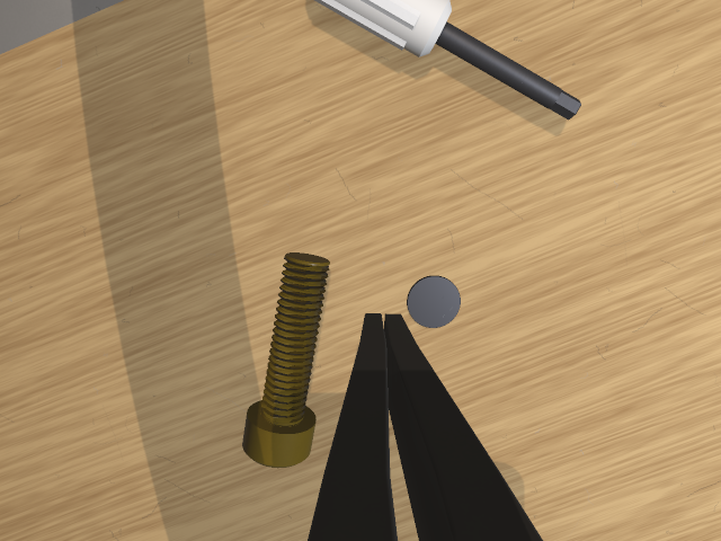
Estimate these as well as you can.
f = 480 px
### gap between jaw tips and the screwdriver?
116 mm

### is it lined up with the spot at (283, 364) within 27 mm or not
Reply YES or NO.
NO

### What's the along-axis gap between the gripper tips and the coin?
68 mm

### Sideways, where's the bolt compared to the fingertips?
left by 37 mm

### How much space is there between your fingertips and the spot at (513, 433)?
124 mm

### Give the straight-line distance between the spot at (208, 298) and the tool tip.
102 mm

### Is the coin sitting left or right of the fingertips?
right

